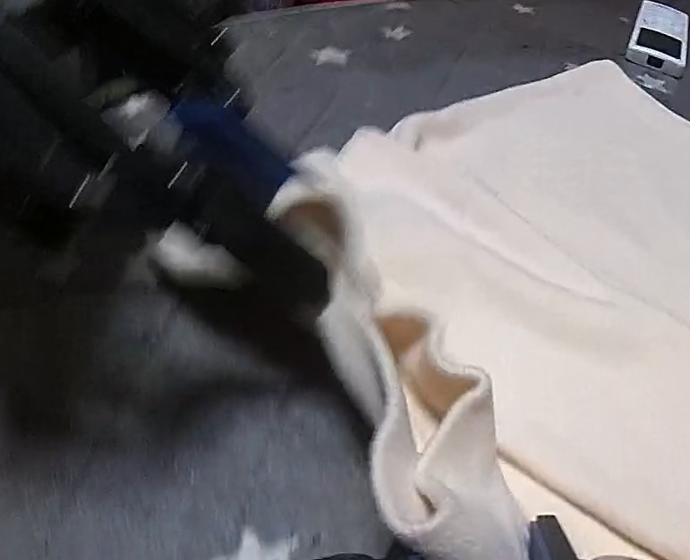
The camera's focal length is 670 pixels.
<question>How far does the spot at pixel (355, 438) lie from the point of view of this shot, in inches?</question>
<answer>approx. 7.9 inches</answer>
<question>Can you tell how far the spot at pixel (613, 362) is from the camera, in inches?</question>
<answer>approx. 7.9 inches</answer>
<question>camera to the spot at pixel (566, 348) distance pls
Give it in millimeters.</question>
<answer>approx. 207 millimeters</answer>
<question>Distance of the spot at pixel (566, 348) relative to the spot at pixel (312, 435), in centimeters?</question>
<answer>approx. 8.6 centimeters</answer>
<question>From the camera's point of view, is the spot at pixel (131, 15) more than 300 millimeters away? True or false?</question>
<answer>false</answer>
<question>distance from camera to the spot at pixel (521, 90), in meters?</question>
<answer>approx. 0.361 meters</answer>
